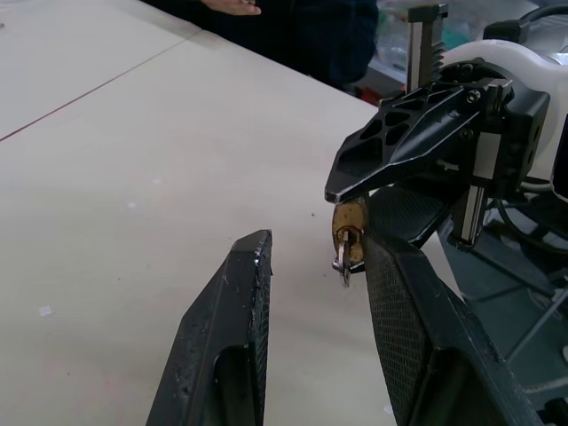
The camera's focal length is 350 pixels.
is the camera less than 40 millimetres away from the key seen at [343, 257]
no
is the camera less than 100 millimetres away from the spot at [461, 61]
no
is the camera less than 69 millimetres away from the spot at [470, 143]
no
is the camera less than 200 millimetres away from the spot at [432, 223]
yes
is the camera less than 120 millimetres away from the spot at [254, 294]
yes
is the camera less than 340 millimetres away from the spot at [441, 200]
yes
